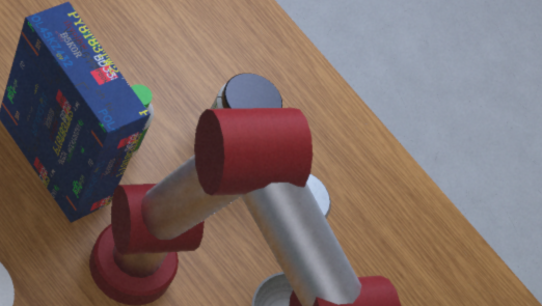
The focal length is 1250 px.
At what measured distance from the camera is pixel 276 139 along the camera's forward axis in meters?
1.111

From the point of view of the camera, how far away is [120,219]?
4.565 ft

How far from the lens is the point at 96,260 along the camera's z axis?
1464 mm

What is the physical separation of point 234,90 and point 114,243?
26.9 cm

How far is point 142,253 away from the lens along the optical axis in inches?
54.98

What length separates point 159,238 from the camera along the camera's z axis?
1.372m

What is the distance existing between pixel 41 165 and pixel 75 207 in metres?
0.074

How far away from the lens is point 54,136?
4.779 feet

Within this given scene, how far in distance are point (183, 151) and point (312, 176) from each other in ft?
0.560

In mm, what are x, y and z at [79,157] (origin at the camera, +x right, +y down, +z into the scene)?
(-219, 5, 1427)

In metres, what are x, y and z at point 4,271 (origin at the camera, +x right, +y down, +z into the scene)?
(-0.305, 0.136, 1.428)

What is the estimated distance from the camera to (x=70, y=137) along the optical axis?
142.6 centimetres

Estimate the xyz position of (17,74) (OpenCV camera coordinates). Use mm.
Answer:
(-298, -93, 1470)

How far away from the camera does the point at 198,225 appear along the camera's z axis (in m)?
1.389

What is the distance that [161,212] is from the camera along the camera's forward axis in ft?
4.289
